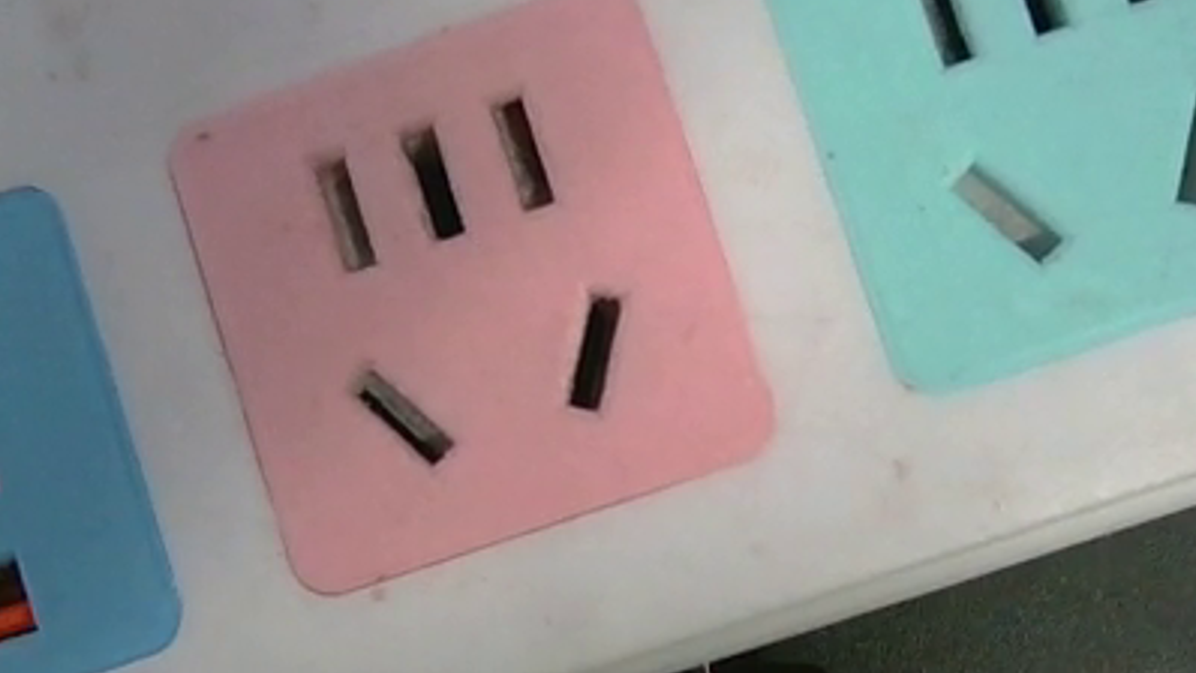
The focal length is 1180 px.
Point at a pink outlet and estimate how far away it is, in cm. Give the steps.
Pixel: (482, 322)
Endpoints: (232, 364), (709, 208)
Apparent size = √((709 - 232)² + (364 - 208)²) = 502 px
Actual size ≈ 3.4 cm
Distance = focal length · actual size / apparent size = 1180 · 3.4 / 502 = 8.0 cm
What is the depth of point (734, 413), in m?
0.078
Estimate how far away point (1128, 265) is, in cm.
7.6
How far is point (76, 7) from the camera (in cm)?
8.1
